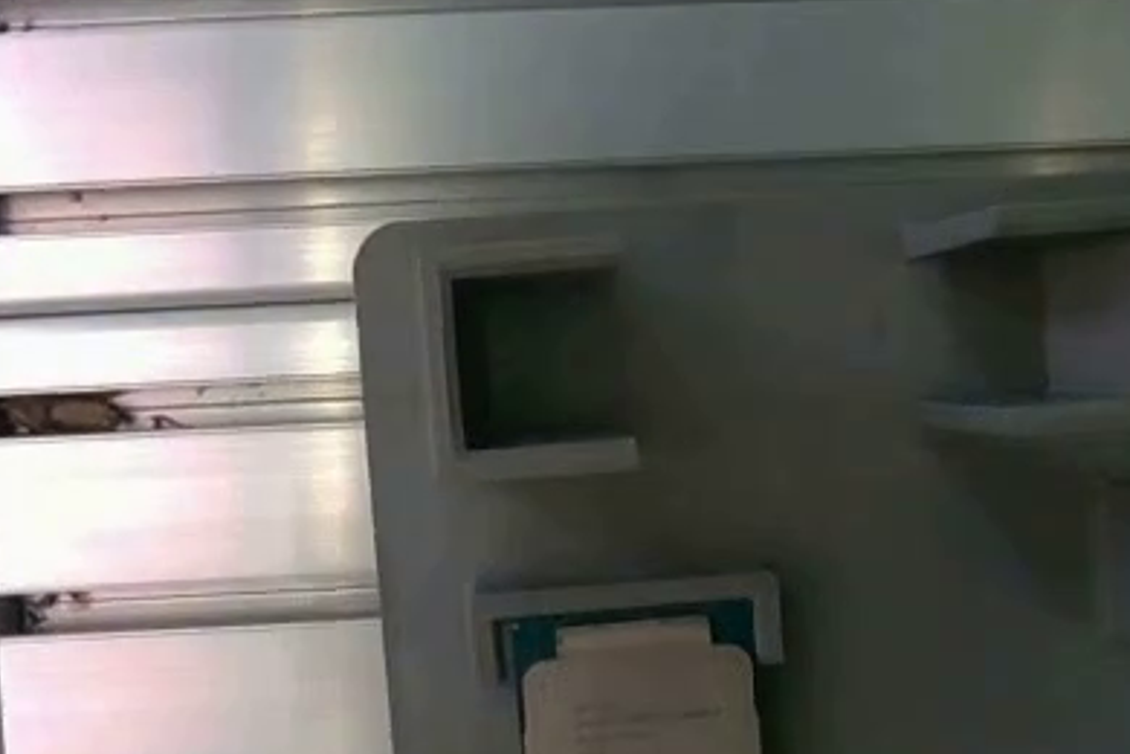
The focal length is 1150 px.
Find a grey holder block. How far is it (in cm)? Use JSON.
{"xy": [1064, 288], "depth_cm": 21.6}
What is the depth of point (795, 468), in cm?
22.5
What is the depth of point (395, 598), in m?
0.223
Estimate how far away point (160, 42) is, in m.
0.225
